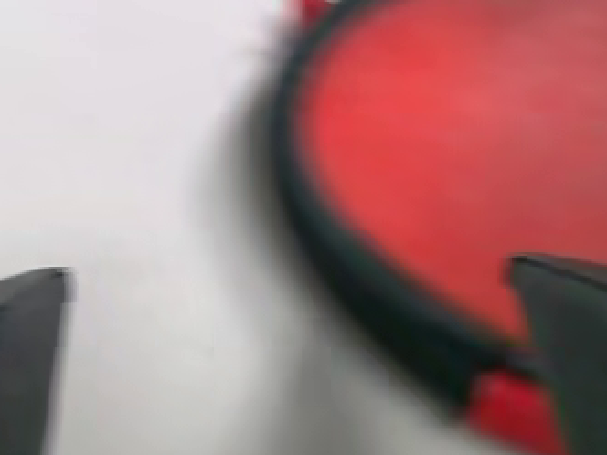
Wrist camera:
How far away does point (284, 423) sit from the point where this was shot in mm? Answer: Approx. 140 millimetres
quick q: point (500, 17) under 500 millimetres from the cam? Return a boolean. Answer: True
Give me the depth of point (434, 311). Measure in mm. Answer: Approx. 136 millimetres
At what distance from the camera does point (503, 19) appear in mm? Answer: Approx. 207 millimetres
